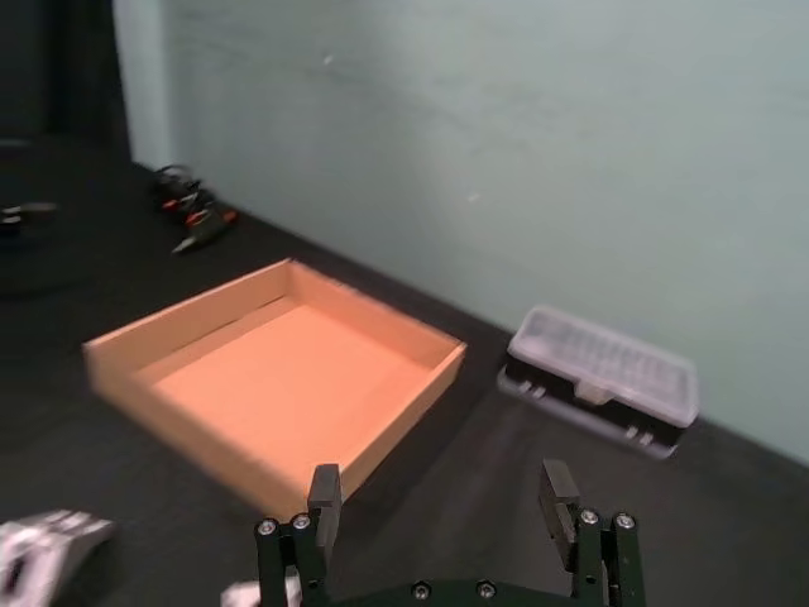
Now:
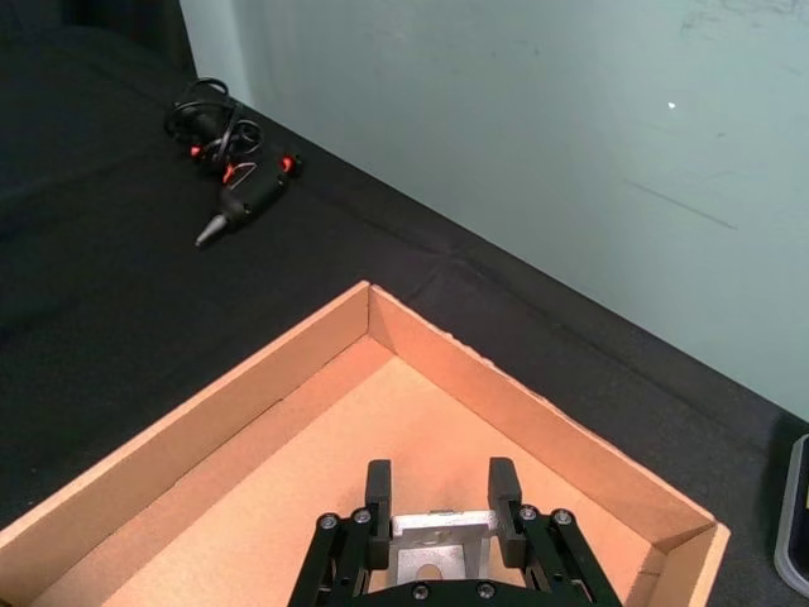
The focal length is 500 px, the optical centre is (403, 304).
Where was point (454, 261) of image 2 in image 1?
[336, 268]
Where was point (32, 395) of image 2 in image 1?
[84, 315]
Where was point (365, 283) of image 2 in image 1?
[285, 261]
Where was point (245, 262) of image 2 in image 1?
[206, 264]
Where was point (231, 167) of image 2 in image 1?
[193, 215]
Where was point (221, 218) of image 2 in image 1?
[191, 239]
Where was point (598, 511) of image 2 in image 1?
[411, 365]
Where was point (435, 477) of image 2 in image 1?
[325, 350]
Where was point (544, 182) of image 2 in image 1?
[403, 250]
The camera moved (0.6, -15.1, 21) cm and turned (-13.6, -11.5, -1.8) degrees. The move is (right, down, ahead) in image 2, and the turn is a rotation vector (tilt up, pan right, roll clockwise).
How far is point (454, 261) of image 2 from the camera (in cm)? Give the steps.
Match in image 1: (336, 268)
Lens distortion: small
With the camera's turn undone = (336, 268) rotated by (13.6, 11.5, 1.8) degrees = (440, 144)
Disparity in y = 144 - 261 = -117 px
Pixels from centre = 144 - 304 = -160 px
Depth = (focal length × move down - pixels from centre × move ahead) / disparity = (500 × (-15.1) - (-160) × 21) / (-117) = (-7550 - (-3360)) / (-117) = -4190 / (-117) = 35.8 cm
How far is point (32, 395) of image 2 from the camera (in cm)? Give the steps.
Match in image 1: (84, 315)
Lens distortion: small
With the camera's turn undone = (84, 315) rotated by (13.6, 11.5, 1.8) degrees = (207, 191)
Disparity in y = 191 - 395 = -204 px
Pixels from centre = 191 - 304 = -113 px
Depth = (focal length × move down - pixels from centre × move ahead) / disparity = (500 × (-15.1) - (-113) × 21) / (-204) = (-7550 - (-2373)) / (-204) = -5177 / (-204) = 25.4 cm
